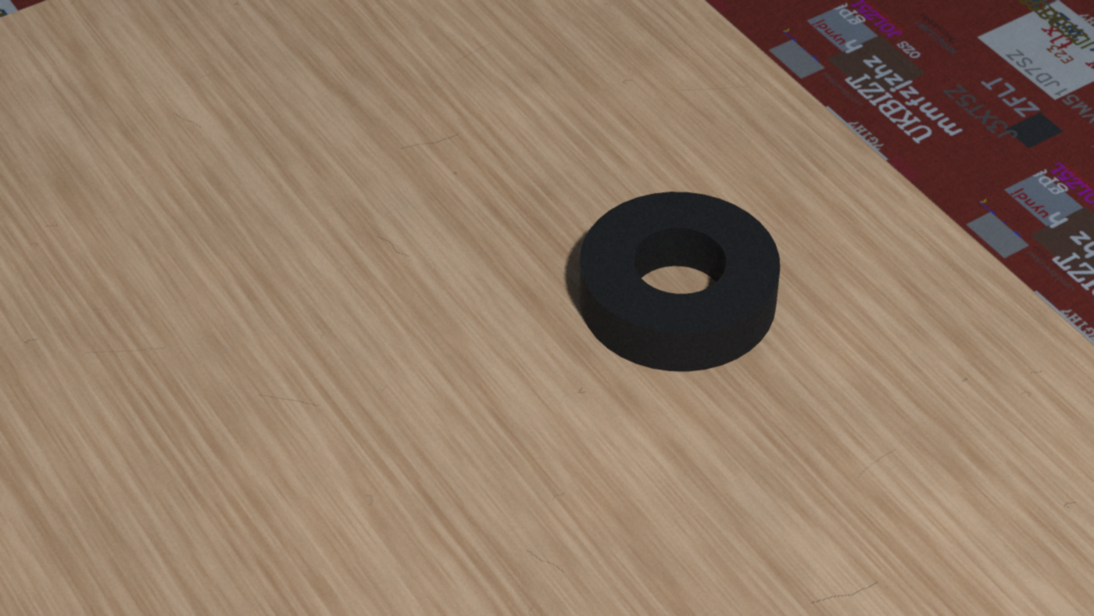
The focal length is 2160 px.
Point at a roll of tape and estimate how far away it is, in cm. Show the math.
Position in the image: (675, 317)
Opposite edges: (580, 281), (778, 281)
Span in the image = 778 − 580 = 198 px
True span ≈ 6.8 cm
Depth = focal length × true span / span in the image = 2160 × 6.8 / 198 = 74.2 cm
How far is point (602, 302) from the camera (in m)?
0.731
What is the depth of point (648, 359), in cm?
73.3
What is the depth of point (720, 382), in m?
0.731
